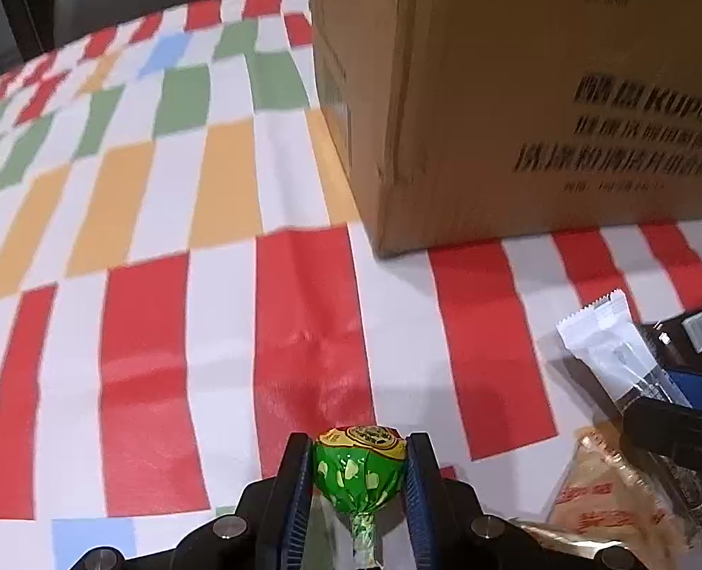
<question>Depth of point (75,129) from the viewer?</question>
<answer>Approximately 0.276 metres</answer>
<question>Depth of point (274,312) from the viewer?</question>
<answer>Approximately 0.174 metres</answer>
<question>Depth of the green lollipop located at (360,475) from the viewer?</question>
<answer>Approximately 0.102 metres</answer>
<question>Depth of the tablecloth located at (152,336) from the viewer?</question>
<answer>Approximately 0.168 metres</answer>
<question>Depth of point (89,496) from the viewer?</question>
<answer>Approximately 0.127 metres</answer>
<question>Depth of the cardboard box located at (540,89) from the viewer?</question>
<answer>Approximately 0.124 metres</answer>
